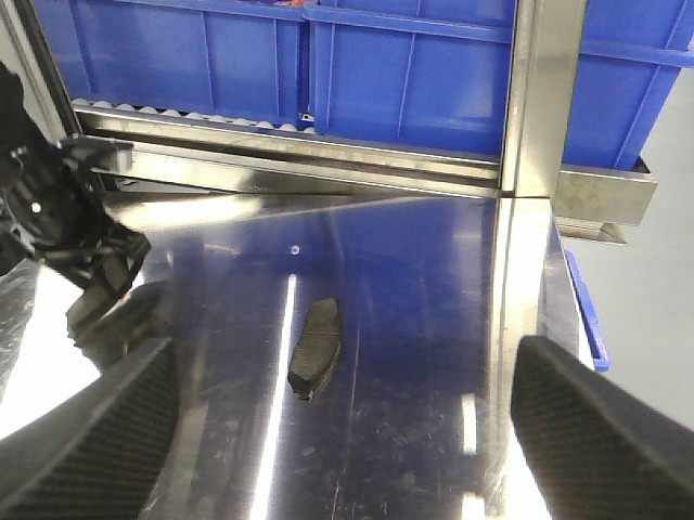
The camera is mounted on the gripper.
- measured depth of the spot at (111, 234): 20 inches
- the spot at (463, 78) z distance from camera: 28 inches
- the spot at (527, 404)-the spot at (426, 131) closer to camera: The spot at (527, 404)
- range to the spot at (389, 260): 23 inches
- nearest to cam (the spot at (31, 182)|the spot at (130, 414)): The spot at (130, 414)
- the spot at (130, 414) distance from the spot at (463, 78): 27 inches
- range the spot at (31, 182) to the spot at (111, 234): 4 inches
